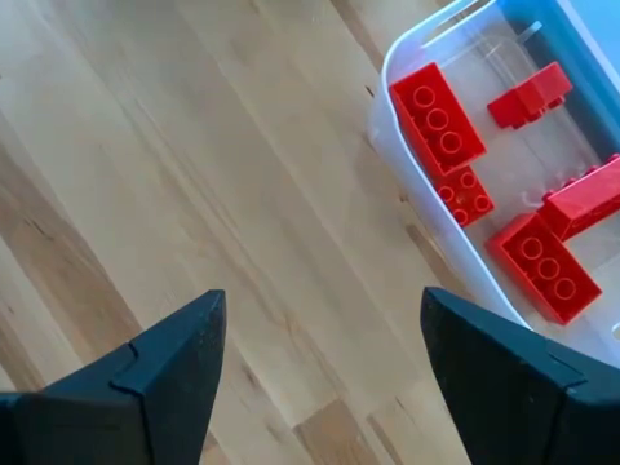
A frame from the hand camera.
The camera is separated from the spot at pixel <101, 253> by 10.2in.
The spot at pixel <295, 136> is at a depth of 10.8in.
Along the camera's viewing axis, the spot at pixel <611, 322> is 11.4in out.
The z-distance from the camera to the spot at pixel <274, 371> is 10.5in.
Taking depth into account, the spot at pixel <611, 322> and the spot at pixel <416, 342> are 5.3in apart.
